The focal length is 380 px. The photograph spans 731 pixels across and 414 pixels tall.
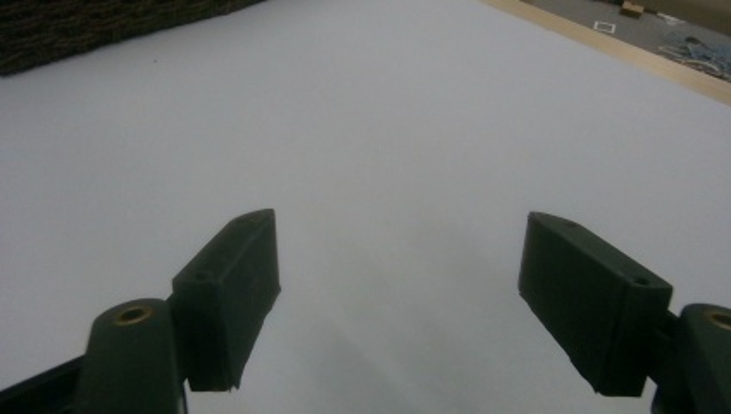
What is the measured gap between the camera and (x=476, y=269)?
20.0cm

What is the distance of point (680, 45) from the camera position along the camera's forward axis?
5.928ft

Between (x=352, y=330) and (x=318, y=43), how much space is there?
265 millimetres

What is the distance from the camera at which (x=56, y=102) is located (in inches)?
10.46

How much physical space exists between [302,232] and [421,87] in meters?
0.17

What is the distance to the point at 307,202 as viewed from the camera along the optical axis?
0.22 m

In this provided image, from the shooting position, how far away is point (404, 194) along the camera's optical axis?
0.23 metres

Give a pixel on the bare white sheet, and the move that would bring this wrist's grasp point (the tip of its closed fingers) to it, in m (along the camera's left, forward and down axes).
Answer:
[388, 130], offset (-0.008, 0.156, -0.061)

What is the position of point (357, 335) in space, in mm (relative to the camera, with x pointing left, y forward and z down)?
(3, 174, 60)

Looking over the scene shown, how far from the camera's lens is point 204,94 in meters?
0.28

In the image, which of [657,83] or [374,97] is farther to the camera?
[657,83]

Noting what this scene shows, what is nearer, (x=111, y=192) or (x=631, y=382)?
(x=631, y=382)

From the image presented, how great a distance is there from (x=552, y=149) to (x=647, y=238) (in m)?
0.08

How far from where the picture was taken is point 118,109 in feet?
0.87

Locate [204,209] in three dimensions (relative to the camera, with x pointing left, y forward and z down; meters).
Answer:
(0.092, 0.214, 0.002)

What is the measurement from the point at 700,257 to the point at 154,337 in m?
0.27

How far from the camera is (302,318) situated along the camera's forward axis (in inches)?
7.02

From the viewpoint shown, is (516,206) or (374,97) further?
(374,97)
